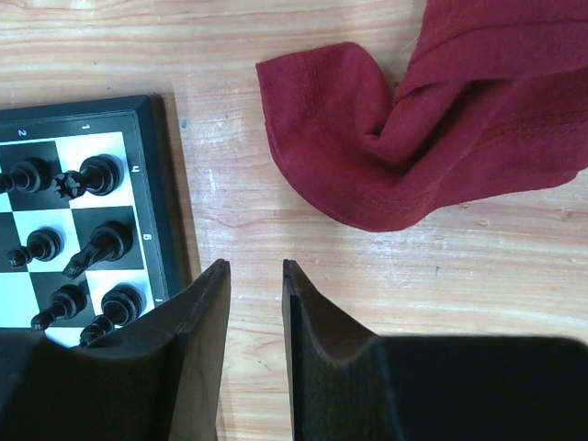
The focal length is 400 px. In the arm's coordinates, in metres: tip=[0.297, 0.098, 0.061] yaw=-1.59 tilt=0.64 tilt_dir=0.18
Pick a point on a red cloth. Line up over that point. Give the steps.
Red cloth: pixel (527, 69)
Going straight down, the gripper lands at: (272, 237)
Error right in the image ≈ 0.081 m
Error up in the image ≈ 0.069 m
Image right, in the arm's axes = (cos(yaw), sin(yaw)) = (cos(-1.59), sin(-1.59)) = (-0.019, -1.000)
Image up, in the arm's axes = (-sin(yaw), cos(yaw)) = (1.000, -0.019)
Move = error right · image right + error up · image up = 0.081 · (-0.019, -1.000) + 0.069 · (1.000, -0.019) = (0.067, -0.082) m
New position = tip + move = (0.297, 0.098) + (0.067, -0.082) = (0.364, 0.016) m
Distance to move = √(0.067² + (-0.082)²) = 0.106 m
Lined up to begin with (within 0.02 m)? 0.106 ≥ 0.02, so no
